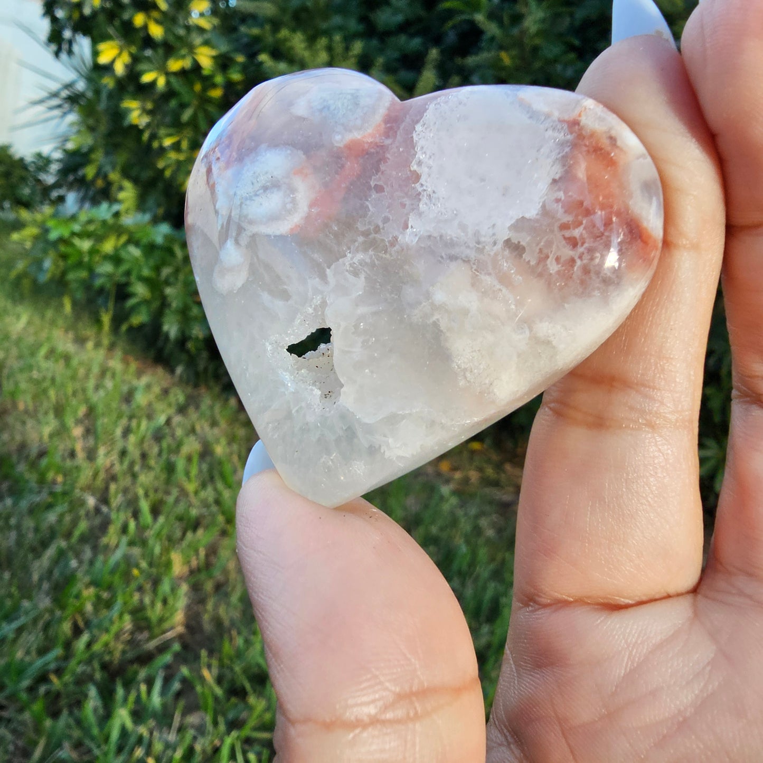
Q: Do you know how wide the flower agate heart located at [411, 260] is?
A: roughly 2.1 inches
Q: I want to know how far the flower agate heart located at [411, 260] is from the camera.
A: roughly 4.4 inches
